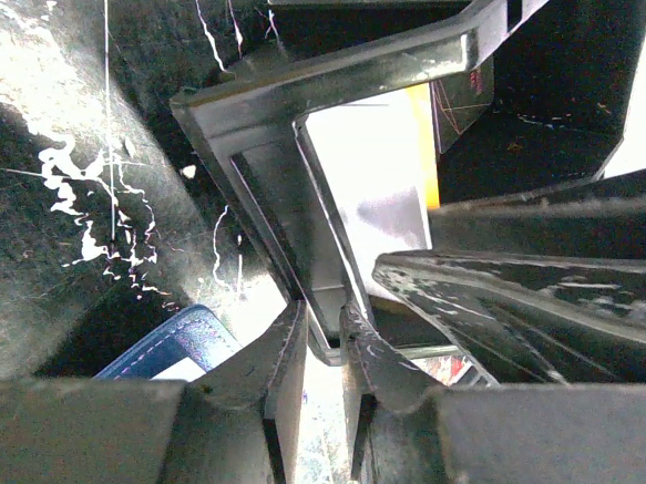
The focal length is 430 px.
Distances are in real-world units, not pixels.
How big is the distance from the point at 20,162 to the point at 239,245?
2.92 inches

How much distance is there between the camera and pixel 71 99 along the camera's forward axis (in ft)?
0.355

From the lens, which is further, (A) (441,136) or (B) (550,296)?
(A) (441,136)

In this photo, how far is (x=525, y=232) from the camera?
0.114 m

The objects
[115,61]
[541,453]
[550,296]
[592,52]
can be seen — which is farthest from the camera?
[592,52]

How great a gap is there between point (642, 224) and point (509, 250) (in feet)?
0.111

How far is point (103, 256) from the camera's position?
4.98 inches

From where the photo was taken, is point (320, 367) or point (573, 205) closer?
point (573, 205)

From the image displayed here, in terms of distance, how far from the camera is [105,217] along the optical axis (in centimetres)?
12.4

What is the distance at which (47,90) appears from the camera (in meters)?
0.104

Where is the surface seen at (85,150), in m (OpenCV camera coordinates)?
(-0.062, -0.024, 0.114)

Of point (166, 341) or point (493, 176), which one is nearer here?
point (166, 341)

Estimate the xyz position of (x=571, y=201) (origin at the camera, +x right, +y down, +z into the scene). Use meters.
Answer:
(0.061, -0.010, 0.106)

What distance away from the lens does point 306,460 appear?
253 mm

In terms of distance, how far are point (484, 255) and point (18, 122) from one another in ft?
0.388

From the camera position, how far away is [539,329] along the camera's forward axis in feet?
0.324

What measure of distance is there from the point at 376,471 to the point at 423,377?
0.083 feet

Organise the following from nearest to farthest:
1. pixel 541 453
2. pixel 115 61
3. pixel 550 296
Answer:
pixel 541 453 < pixel 550 296 < pixel 115 61

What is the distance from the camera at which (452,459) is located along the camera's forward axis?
0.102ft

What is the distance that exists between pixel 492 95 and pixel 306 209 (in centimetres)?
18.0

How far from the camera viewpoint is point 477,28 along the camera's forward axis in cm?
8.3

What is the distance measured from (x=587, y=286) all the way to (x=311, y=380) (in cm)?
16.5

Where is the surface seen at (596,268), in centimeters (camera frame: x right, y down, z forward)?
(5.8, 0.6, 9.0)
